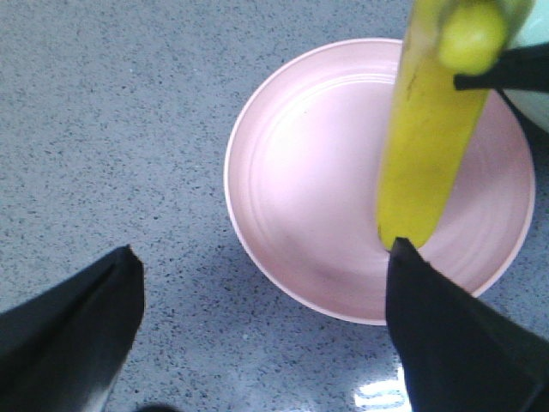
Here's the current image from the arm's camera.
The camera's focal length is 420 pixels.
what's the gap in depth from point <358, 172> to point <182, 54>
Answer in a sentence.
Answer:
The range offset of point <182, 54> beyond point <358, 172> is 5.7 cm.
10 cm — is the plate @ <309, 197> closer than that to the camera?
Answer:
Nope
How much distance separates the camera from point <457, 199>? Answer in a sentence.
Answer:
Relative to the camera, point <457, 199> sits at a depth of 28.1 cm.
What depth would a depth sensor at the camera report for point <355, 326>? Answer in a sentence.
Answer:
The camera sees point <355, 326> at a depth of 27.0 cm.
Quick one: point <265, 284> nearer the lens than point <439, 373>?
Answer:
Nope
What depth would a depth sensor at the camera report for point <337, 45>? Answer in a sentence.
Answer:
Point <337, 45> is at a depth of 30.6 cm.
